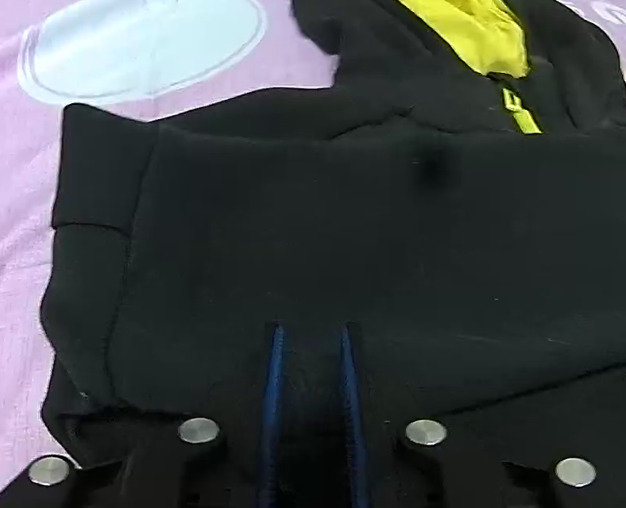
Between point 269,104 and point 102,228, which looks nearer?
point 102,228

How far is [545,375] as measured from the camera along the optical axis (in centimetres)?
14.2

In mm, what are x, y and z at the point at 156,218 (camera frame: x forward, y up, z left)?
(155, 11, 52)

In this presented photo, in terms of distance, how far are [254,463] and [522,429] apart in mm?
104

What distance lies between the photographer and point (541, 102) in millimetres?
244

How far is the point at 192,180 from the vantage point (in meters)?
0.161

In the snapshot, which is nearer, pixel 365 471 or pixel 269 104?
pixel 365 471

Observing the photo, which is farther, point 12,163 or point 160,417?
point 12,163

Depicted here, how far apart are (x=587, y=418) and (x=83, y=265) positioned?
177 millimetres

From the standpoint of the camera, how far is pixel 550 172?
0.554 ft

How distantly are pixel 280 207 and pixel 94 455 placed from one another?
0.318 ft

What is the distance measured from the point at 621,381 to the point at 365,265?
0.106 meters

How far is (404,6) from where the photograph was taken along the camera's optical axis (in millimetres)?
269

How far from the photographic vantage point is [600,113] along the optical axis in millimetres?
241

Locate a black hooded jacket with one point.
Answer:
(429, 231)

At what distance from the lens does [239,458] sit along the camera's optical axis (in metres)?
0.077

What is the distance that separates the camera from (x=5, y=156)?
8.57 inches

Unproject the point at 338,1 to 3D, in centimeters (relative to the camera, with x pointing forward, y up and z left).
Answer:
(28.5, 16.2, -1.7)
